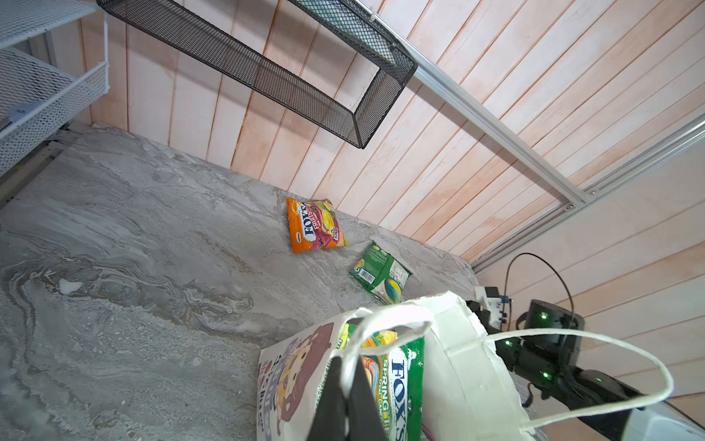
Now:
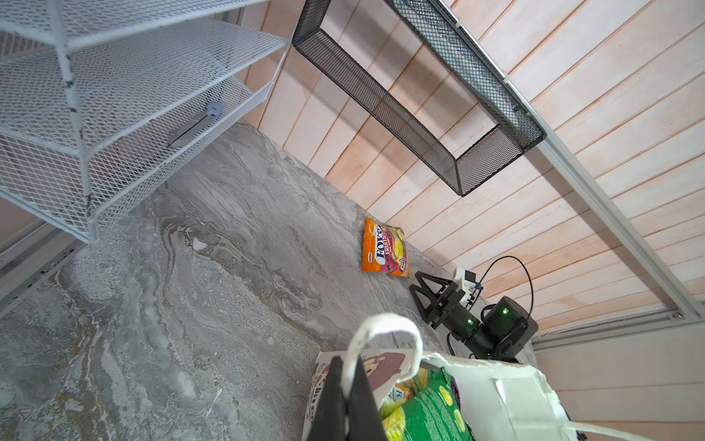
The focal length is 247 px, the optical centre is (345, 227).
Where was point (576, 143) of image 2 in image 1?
[458, 72]
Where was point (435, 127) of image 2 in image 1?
[326, 85]
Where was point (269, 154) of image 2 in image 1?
[151, 157]
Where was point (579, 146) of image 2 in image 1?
[461, 74]
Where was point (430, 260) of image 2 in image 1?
[365, 222]
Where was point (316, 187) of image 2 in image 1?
[221, 180]
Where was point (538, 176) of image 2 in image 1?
[435, 113]
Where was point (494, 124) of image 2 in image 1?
[377, 67]
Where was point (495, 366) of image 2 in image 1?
[418, 302]
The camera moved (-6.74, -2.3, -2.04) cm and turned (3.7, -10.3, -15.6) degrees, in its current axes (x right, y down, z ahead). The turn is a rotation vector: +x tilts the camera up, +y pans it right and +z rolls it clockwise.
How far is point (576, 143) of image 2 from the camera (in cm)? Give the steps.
Match in image 1: (458, 72)
Lens distortion: small, but non-square pixels can throw off triangulation
Estimated depth ≈ 46.2 cm
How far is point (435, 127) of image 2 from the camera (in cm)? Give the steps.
Match in image 1: (326, 85)
Lens distortion: small, but non-square pixels can throw off triangulation
Estimated depth ≈ 49.8 cm
